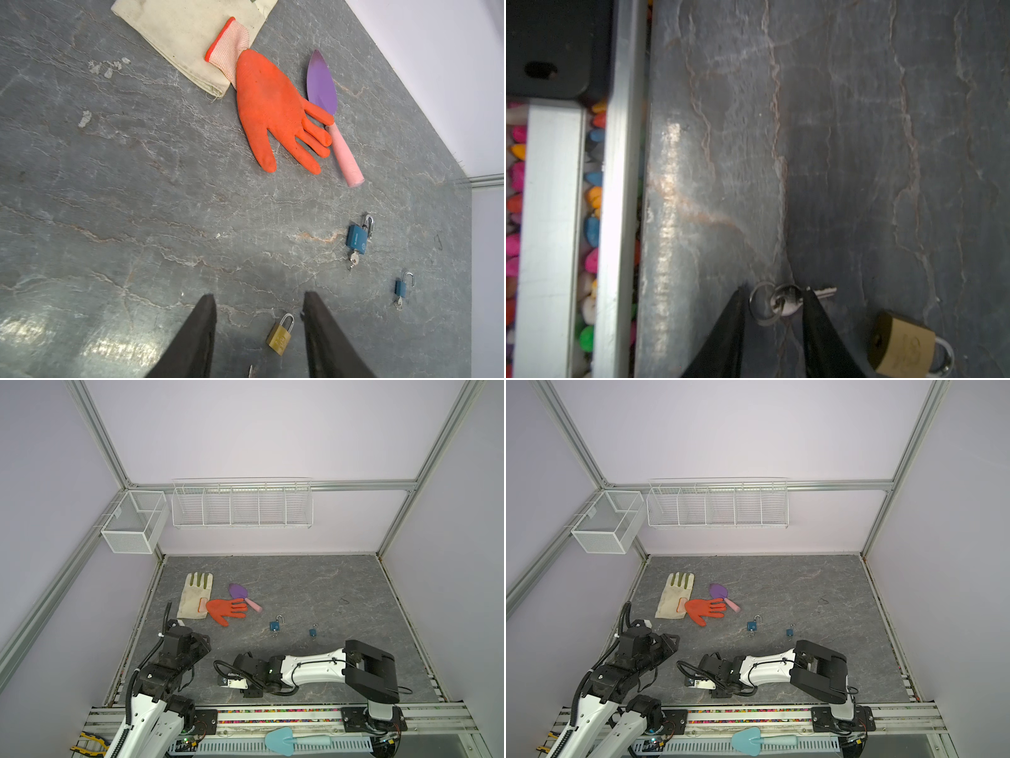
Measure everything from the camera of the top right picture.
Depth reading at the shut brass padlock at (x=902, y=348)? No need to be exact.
0.09 m
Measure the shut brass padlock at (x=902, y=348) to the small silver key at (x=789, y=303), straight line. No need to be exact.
0.05 m
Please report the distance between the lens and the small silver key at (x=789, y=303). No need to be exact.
0.10 m
